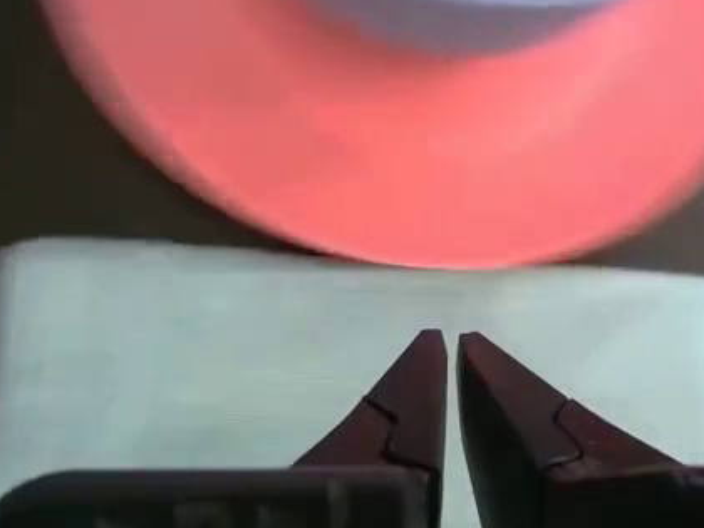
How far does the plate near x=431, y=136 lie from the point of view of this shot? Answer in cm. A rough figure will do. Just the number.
18
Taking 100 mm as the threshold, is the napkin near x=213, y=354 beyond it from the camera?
Yes
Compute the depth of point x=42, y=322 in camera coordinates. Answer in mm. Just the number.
172
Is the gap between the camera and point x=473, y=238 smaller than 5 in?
No
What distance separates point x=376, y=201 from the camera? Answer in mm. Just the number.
175
